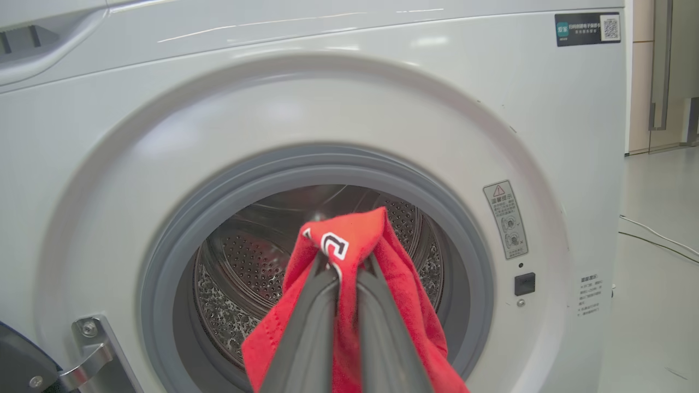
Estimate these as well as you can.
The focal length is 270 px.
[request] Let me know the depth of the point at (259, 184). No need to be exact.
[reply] 187 mm
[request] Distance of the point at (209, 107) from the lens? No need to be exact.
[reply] 171 mm
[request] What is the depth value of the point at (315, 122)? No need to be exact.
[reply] 183 mm
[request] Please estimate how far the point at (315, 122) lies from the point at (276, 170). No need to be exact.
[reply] 44 mm
